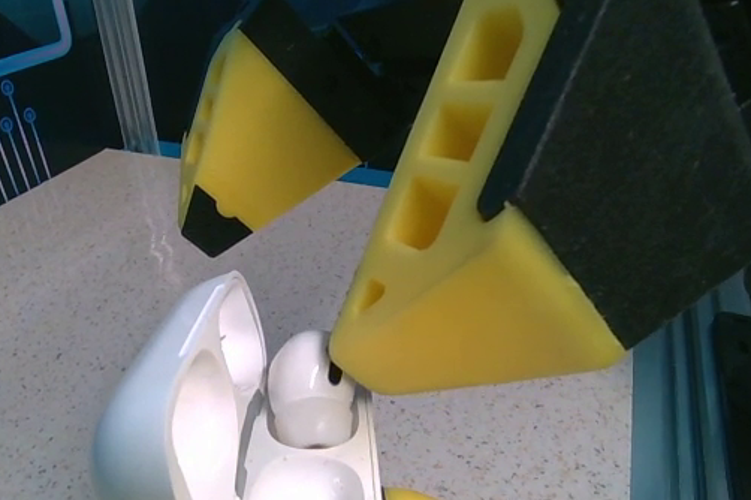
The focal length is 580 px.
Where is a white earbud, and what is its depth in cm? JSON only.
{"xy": [310, 392], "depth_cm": 9.1}
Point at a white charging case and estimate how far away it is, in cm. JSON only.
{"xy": [196, 482], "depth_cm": 6.6}
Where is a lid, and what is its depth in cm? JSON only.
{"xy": [169, 427], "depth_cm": 6.0}
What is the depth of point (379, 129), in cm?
19.2
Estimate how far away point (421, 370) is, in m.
0.090
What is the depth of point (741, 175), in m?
0.080
